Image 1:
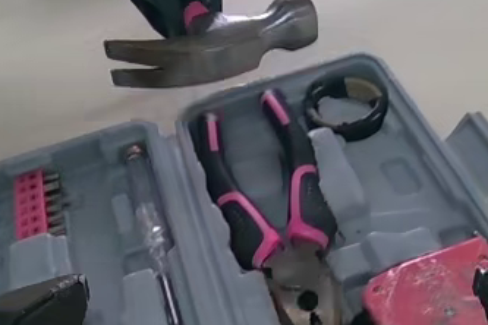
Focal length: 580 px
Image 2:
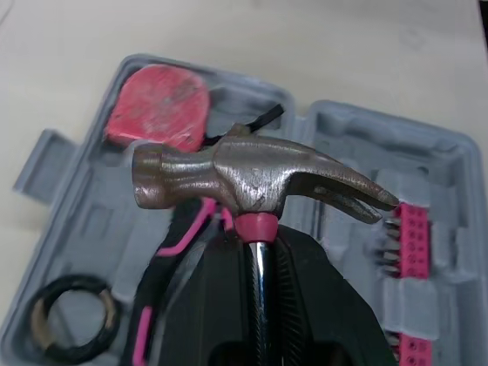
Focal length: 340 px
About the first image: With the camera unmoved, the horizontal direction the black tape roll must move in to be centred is left.
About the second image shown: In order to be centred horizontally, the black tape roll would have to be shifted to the right.
